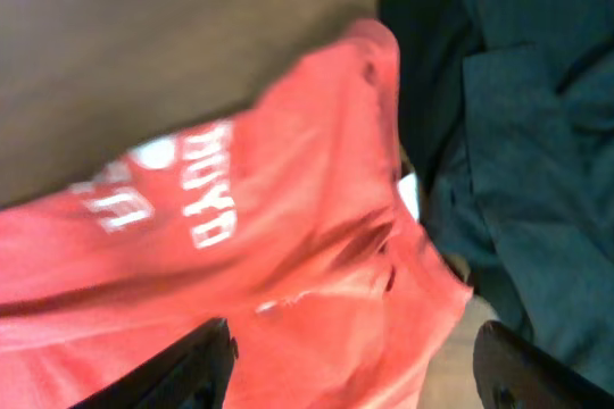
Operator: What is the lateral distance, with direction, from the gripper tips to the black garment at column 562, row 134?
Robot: 12.1 cm right
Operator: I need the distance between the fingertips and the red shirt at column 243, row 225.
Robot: 20.0 cm
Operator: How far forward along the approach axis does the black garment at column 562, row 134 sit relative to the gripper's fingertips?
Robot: 14.0 cm
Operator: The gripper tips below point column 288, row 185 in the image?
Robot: yes
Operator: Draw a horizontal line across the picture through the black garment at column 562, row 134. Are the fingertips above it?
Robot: no
